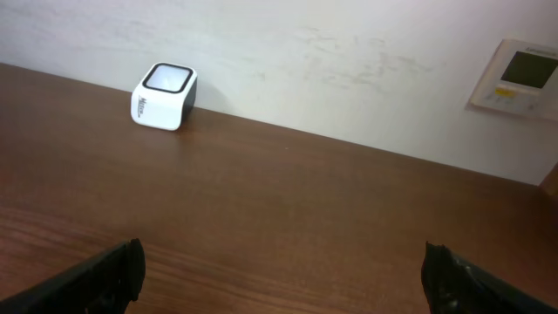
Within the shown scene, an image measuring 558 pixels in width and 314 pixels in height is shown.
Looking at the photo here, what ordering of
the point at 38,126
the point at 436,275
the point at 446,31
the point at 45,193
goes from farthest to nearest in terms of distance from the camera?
the point at 446,31 → the point at 38,126 → the point at 45,193 → the point at 436,275

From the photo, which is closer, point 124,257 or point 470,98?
point 124,257

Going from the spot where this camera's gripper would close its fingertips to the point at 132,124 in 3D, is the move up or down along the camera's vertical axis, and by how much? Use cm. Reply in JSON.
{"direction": "up", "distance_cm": 9.2}

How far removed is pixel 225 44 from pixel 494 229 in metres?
0.58

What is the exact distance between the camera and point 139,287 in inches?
3.75

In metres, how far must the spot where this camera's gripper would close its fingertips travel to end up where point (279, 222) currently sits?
0.27

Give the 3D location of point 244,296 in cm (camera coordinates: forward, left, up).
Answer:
(26.5, 3.0, -13.3)

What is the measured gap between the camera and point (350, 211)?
16.33 inches

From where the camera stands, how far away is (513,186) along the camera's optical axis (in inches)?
23.82

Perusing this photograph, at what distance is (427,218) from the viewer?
43.7 cm

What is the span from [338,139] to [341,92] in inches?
4.15

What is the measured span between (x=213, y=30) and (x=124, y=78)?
23.5 centimetres

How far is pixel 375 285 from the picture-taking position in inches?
12.08

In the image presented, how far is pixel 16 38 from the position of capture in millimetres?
612

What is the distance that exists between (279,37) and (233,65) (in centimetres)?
11.1

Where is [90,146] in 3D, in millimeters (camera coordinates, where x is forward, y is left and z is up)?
(424, 281, 14)

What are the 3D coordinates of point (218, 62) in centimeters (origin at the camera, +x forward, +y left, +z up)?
(58.6, 12.0, 19.4)

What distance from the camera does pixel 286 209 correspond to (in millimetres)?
387

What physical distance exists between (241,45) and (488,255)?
540 millimetres

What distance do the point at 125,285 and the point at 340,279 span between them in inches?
10.37

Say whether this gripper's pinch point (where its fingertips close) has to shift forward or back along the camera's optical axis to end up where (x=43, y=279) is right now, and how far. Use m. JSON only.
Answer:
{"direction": "forward", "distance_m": 0.148}

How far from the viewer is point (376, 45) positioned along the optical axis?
0.54 meters

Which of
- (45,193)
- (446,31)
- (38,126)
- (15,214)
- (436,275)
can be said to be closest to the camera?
(436,275)

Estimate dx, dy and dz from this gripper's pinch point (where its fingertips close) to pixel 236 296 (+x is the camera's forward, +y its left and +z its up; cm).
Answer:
(16.9, 3.7, -9.7)

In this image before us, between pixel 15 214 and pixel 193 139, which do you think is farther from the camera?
pixel 193 139

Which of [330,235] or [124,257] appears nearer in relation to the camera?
[124,257]

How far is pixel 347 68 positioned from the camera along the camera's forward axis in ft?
1.84
